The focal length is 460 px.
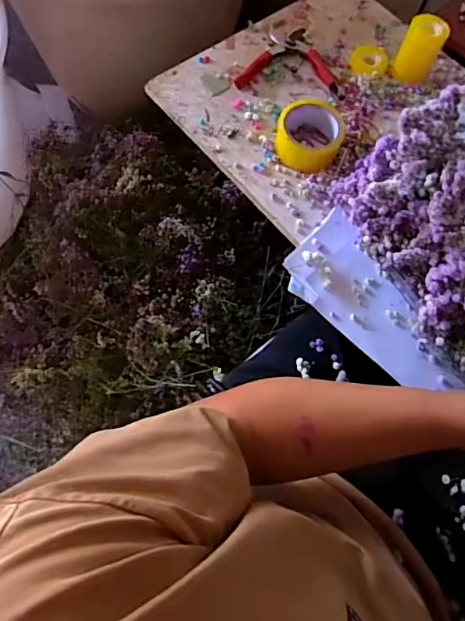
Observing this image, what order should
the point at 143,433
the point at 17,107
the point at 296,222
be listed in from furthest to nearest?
the point at 17,107
the point at 296,222
the point at 143,433

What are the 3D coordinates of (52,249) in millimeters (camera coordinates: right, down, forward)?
(-402, -140, 1009)

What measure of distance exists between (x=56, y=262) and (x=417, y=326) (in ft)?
2.528

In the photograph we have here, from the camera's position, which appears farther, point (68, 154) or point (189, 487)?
point (68, 154)

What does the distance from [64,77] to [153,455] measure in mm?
1260

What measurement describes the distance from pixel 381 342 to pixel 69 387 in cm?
69.7

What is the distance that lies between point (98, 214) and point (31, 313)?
1.147ft

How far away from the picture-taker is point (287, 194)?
662 mm

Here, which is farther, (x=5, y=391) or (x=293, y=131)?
(x=5, y=391)

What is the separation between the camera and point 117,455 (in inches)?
11.11

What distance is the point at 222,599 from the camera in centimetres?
21.5

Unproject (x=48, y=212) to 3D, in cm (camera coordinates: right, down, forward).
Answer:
(-43.0, -23.2, 104.7)

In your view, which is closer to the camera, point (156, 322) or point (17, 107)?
point (156, 322)

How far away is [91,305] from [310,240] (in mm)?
498

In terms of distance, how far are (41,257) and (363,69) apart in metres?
0.773

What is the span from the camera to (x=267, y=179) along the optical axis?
2.191 ft

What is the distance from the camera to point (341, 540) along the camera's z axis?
1.238ft

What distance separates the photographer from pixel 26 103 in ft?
4.239

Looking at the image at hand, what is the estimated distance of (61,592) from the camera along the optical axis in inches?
6.80

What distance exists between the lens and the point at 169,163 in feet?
3.216

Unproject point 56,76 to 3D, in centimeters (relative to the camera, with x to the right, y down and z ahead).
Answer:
(-50.2, -66.7, 123.1)

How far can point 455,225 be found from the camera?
501 millimetres

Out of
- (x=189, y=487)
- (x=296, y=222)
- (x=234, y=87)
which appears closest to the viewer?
(x=189, y=487)
